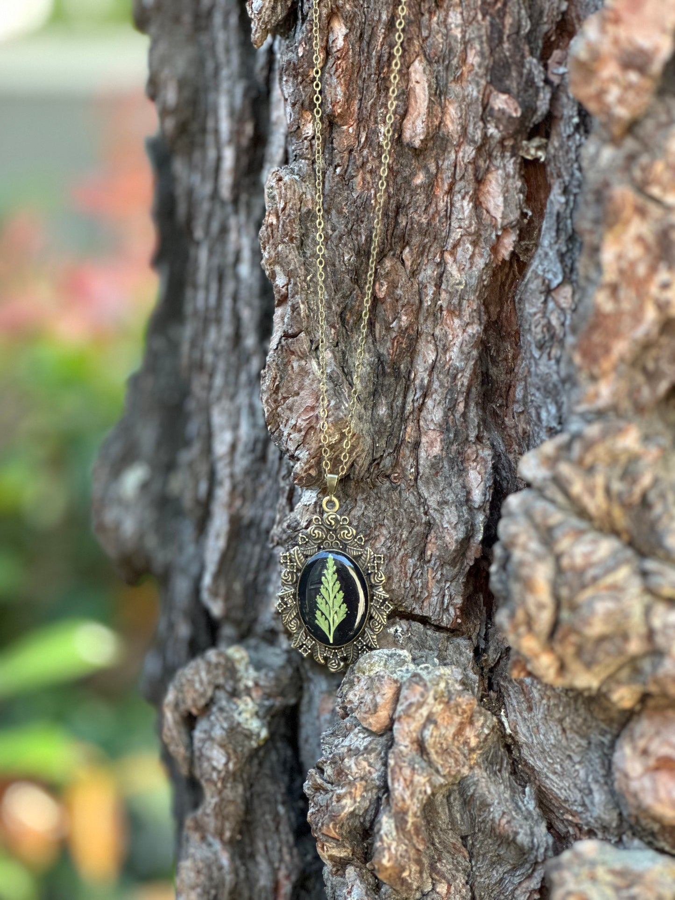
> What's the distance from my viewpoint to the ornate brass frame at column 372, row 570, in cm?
32.0 cm
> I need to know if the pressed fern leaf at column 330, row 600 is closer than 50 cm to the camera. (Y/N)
Y
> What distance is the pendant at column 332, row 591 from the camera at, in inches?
12.6 in
